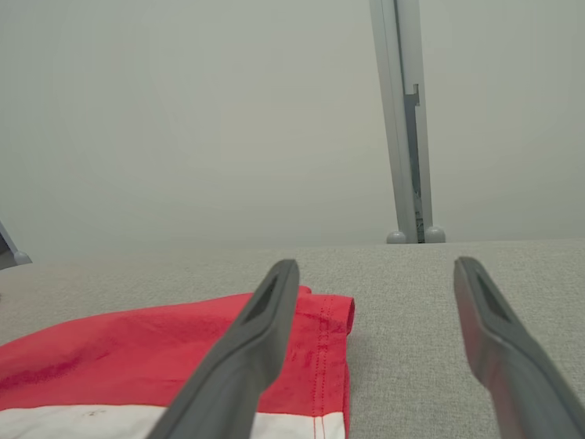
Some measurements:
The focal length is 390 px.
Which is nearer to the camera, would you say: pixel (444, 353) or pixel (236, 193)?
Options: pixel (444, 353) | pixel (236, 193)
pixel (444, 353)
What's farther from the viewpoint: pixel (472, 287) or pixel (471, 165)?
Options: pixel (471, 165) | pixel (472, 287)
pixel (471, 165)
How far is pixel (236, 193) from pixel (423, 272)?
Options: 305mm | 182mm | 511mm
511mm
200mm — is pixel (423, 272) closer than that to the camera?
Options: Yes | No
No
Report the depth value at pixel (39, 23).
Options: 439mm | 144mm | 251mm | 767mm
767mm
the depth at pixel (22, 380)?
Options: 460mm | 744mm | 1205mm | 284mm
284mm
